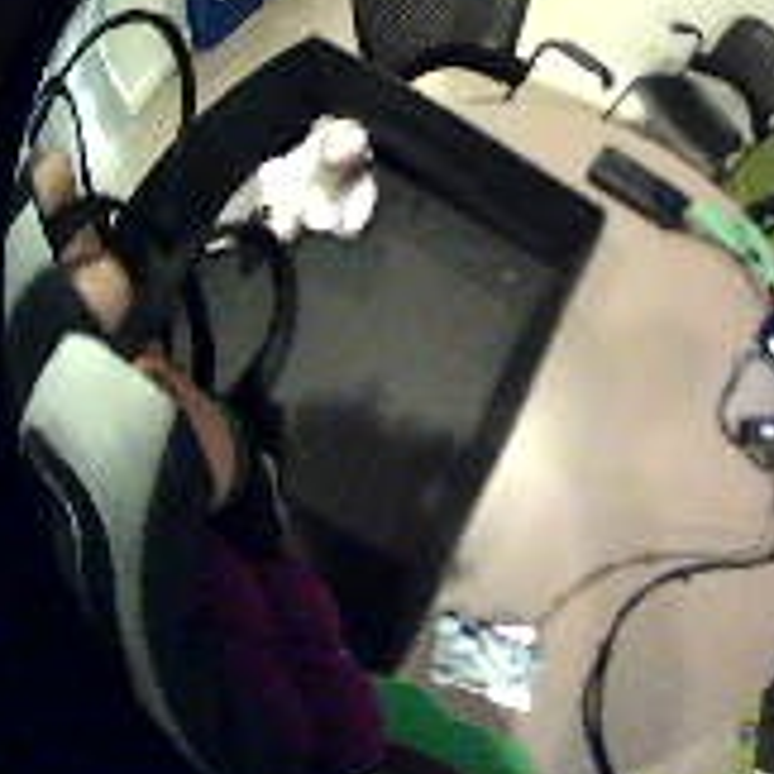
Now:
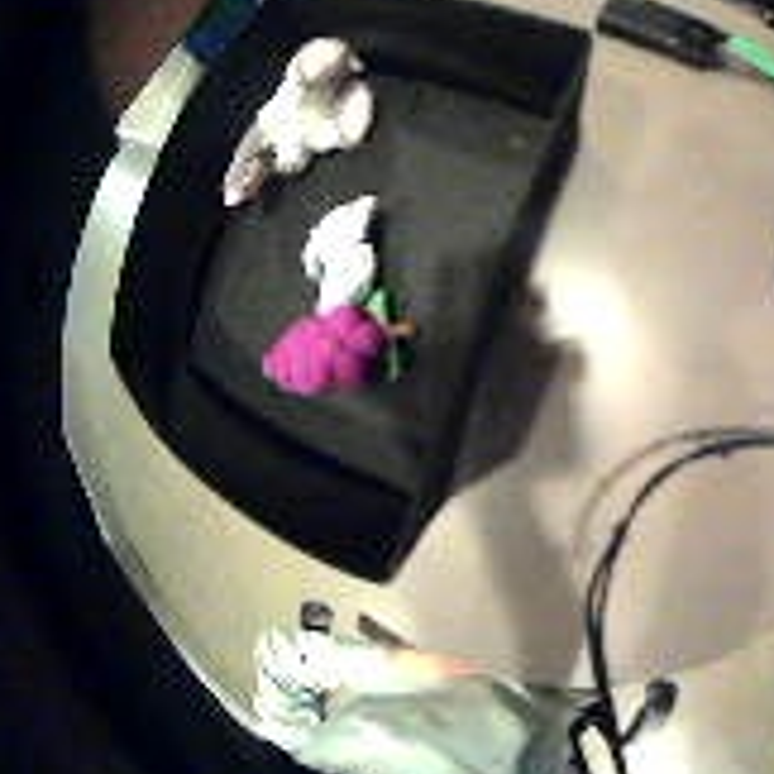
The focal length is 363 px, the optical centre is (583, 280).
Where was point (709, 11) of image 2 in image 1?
[678, 175]
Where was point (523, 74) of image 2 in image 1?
[525, 217]
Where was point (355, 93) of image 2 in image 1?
[363, 183]
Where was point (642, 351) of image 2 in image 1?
[602, 484]
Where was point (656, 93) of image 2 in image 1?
[630, 247]
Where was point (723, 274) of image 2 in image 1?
[674, 417]
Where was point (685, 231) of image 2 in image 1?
[645, 377]
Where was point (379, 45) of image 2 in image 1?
[399, 146]
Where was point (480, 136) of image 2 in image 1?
[475, 262]
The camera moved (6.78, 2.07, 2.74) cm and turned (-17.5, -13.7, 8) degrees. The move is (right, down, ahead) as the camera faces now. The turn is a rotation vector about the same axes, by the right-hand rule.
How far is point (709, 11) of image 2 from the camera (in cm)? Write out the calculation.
In image 1: (678, 175)
Lens distortion: too large to triangulate
Depth ≈ 43.3 cm
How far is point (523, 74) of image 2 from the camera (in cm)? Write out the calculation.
In image 1: (525, 217)
Lens distortion: too large to triangulate
Depth ≈ 29.0 cm
